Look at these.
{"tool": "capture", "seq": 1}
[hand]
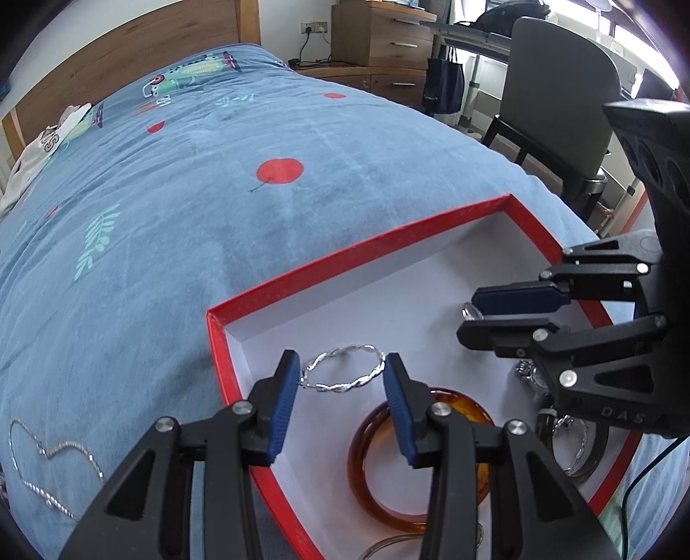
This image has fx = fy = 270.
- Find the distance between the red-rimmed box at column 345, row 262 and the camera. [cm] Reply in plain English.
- The red-rimmed box at column 345, row 262 lies at roughly 14.3cm from the camera.
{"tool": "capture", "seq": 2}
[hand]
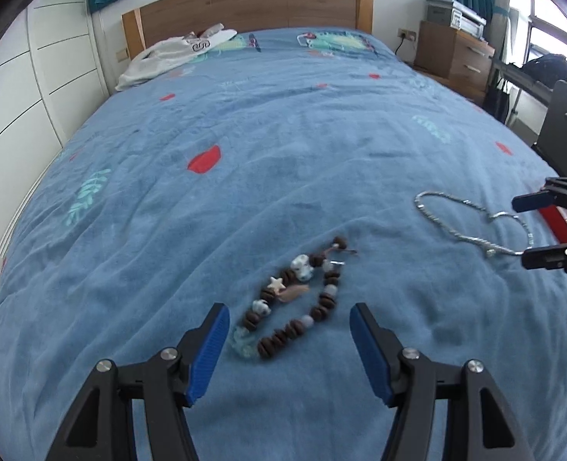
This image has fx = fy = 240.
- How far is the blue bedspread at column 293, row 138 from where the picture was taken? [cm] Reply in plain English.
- The blue bedspread at column 293, row 138 has a depth from the camera of 26.1cm.
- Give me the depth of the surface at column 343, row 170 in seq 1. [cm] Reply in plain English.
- In camera coordinates, the surface at column 343, row 170 in seq 1 has a depth of 21.9cm.
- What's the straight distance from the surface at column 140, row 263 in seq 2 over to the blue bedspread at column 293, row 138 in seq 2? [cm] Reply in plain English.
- The distance separating the surface at column 140, row 263 in seq 2 and the blue bedspread at column 293, row 138 in seq 2 is roughly 20.6cm.
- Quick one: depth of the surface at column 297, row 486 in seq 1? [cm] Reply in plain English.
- The estimated depth of the surface at column 297, row 486 in seq 1 from the camera is 9.3cm.
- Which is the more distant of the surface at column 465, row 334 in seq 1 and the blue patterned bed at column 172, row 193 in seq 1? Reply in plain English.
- Between the surface at column 465, row 334 in seq 1 and the blue patterned bed at column 172, row 193 in seq 1, the one lying at greater depth is the blue patterned bed at column 172, row 193 in seq 1.
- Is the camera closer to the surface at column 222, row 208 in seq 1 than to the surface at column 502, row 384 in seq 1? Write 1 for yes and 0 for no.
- 0
